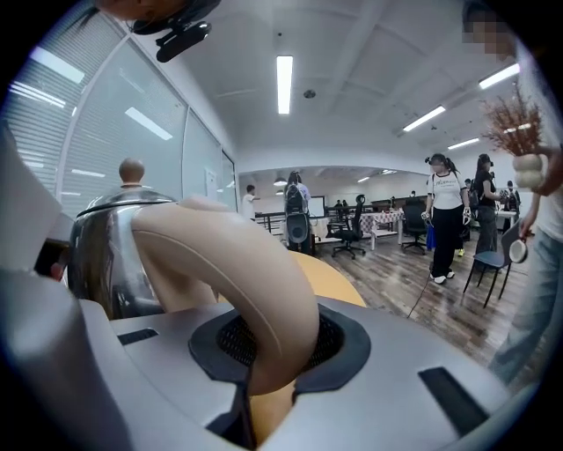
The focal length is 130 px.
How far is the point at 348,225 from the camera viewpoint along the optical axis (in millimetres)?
2657

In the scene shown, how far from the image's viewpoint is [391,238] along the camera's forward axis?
3111 mm

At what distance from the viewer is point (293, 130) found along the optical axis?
10.563ft

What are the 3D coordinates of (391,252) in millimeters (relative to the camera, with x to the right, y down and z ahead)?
(2112, 497, 2157)

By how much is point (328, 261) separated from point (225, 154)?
9.639ft

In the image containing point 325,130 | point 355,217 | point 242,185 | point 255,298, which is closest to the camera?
point 255,298

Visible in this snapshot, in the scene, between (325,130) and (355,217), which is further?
(325,130)

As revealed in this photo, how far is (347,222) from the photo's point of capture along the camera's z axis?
267.1cm

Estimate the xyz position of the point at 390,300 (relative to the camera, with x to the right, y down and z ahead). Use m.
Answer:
(1.054, 0.726, 0.996)

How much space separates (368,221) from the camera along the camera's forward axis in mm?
2483

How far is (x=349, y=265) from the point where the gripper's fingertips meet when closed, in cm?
221.3

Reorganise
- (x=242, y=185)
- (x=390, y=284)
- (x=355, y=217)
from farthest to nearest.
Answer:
(x=242, y=185) > (x=355, y=217) > (x=390, y=284)

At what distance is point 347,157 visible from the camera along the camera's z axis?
3.373 meters

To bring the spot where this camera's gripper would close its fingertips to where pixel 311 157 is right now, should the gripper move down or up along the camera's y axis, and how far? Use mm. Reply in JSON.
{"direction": "up", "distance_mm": 1954}

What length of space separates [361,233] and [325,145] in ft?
8.772

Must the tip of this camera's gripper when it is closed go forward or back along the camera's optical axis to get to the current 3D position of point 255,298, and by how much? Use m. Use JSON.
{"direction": "back", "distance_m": 0.035}

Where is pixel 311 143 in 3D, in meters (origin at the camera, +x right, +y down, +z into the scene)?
(0.809, -2.331, 3.306)

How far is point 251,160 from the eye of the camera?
10.752 feet

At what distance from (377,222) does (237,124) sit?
13.895 ft

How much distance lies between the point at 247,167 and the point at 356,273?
3.370 m

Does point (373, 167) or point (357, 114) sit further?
point (373, 167)

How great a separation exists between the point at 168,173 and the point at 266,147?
2.908 m

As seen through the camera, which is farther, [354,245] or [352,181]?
[352,181]

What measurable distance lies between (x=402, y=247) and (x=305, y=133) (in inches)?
147.31

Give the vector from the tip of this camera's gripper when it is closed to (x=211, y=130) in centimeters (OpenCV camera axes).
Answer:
(-113.2, -159.1, 160.1)

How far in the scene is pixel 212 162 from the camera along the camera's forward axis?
1875 mm

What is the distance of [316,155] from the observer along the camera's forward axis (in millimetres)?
3346
